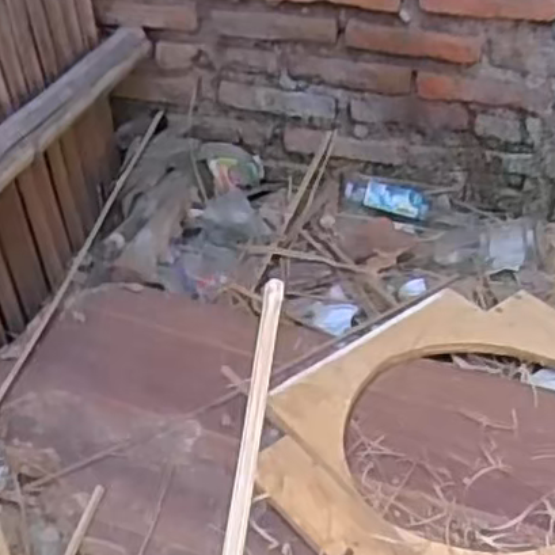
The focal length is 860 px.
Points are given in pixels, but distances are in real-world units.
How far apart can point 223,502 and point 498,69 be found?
77.3cm

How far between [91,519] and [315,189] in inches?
27.67

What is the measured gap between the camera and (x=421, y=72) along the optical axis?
53.57 inches

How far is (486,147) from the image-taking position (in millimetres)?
1384

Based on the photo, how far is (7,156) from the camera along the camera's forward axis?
1.103 metres

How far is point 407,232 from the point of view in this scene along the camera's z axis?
1.435 metres

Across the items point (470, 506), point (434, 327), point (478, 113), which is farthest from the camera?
point (478, 113)

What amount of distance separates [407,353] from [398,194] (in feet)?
1.250

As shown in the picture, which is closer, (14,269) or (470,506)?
(470,506)

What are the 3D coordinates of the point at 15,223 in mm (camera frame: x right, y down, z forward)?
(-367, -75, 1230)

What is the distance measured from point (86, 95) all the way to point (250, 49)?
1.050ft

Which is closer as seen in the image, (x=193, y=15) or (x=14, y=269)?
(x=14, y=269)

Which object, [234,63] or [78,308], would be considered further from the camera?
[234,63]

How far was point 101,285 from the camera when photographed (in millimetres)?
1287

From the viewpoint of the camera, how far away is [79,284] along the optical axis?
134.4 centimetres

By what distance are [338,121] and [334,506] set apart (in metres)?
0.731

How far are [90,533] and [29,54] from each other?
2.166 ft

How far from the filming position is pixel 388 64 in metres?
1.374

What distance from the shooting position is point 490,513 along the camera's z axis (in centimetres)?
92.2

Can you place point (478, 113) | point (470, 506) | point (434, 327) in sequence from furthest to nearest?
point (478, 113)
point (434, 327)
point (470, 506)

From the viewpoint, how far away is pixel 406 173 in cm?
145.5

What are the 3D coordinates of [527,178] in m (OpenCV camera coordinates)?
(0.402, -0.158, 1.391)

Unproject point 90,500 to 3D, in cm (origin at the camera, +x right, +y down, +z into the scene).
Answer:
(-21.9, 26.1, 99.6)
